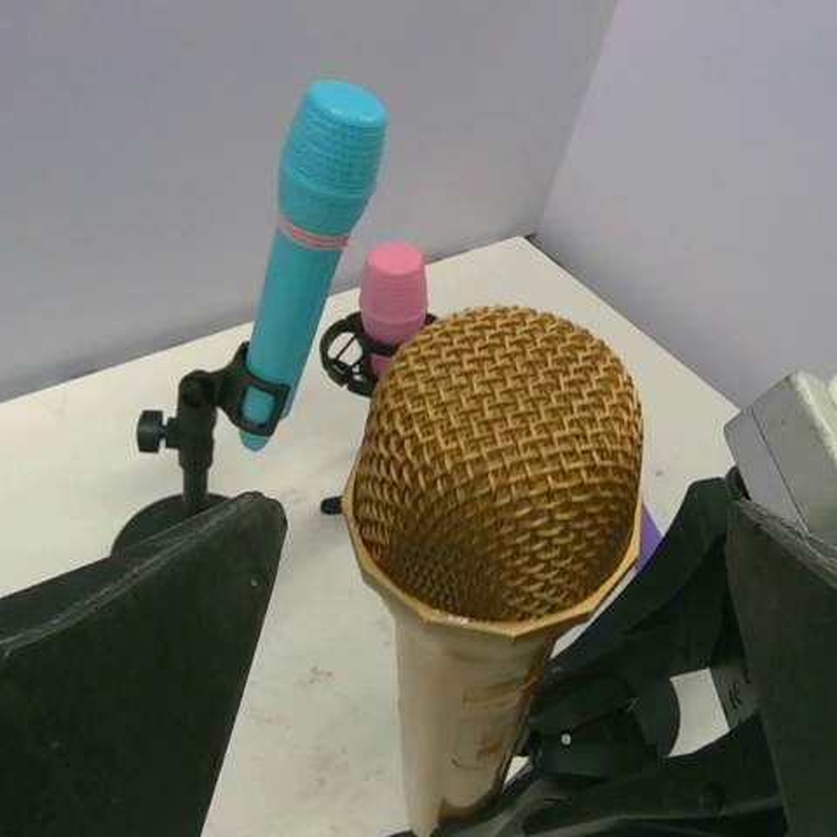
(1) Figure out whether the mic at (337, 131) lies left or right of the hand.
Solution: left
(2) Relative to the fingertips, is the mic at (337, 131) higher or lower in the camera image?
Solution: higher
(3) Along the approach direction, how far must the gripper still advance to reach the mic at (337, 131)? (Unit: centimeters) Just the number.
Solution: 22.3
